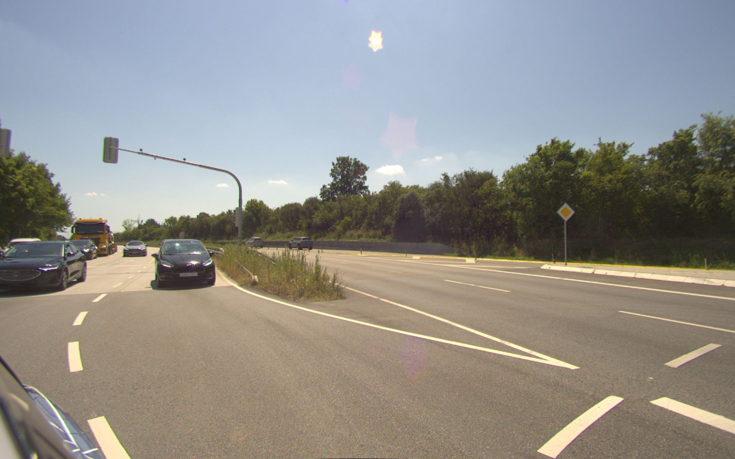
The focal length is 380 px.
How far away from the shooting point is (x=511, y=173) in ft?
109

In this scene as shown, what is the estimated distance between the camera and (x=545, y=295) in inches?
373

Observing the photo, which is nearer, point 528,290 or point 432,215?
point 528,290

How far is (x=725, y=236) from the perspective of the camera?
1031 inches

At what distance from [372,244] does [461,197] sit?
1085cm

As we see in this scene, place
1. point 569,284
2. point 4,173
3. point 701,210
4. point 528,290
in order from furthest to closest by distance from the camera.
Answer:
1. point 4,173
2. point 701,210
3. point 569,284
4. point 528,290

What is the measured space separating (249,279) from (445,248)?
26.3 metres

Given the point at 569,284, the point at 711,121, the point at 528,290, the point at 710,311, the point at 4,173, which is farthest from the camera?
the point at 4,173

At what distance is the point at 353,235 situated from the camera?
47411 millimetres

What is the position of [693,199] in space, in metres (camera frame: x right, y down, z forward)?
(23.18, -1.93, 26.69)

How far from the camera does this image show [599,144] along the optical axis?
102ft

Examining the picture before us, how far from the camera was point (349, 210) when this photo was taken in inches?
2100

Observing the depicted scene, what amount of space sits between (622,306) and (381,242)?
34340 mm

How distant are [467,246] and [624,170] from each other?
43.6 ft

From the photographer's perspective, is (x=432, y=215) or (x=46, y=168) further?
(x=46, y=168)

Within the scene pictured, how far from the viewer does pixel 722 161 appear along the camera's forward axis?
2916 centimetres

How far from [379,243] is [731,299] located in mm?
34162

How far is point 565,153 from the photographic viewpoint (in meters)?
32.1

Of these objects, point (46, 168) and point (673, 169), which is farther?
point (46, 168)

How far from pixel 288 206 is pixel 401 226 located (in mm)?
33754

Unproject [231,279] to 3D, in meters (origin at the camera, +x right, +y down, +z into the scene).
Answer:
(-4.91, 1.89, 14.35)

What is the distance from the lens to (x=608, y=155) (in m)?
29.6

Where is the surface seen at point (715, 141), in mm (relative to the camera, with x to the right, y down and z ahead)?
(24633, -5873, 26610)
